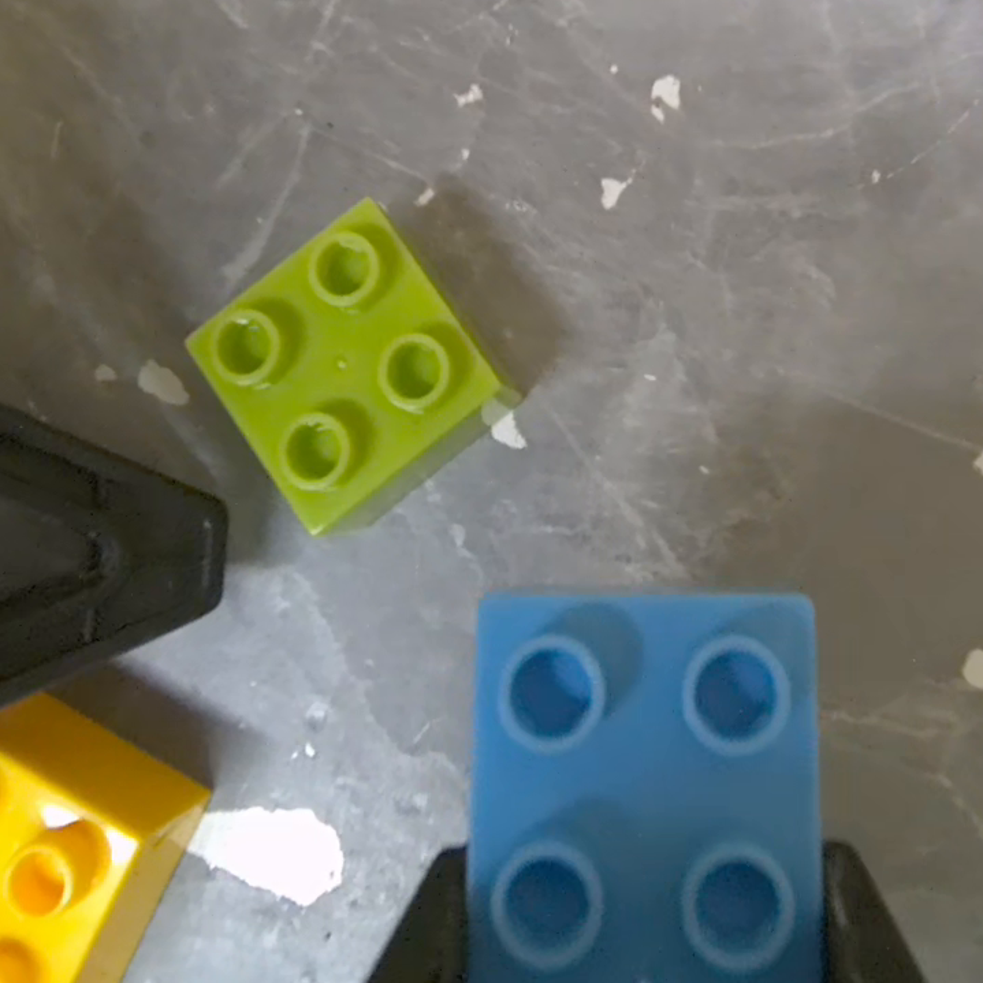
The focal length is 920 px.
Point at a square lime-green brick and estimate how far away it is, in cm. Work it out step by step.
Location: (347, 371)
Edge pixels: (252, 446), (444, 302)
Apparent size = sqrt((444 - 252)^2 + (446 - 302)^2) = 240 px
Real size ≈ 3.1 cm
Distance from the camera = focal length * real size / apparent size = 920 * 3.1 / 240 = 11.9 cm
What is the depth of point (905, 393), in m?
0.139
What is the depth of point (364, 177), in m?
0.143
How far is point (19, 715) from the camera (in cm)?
12.7
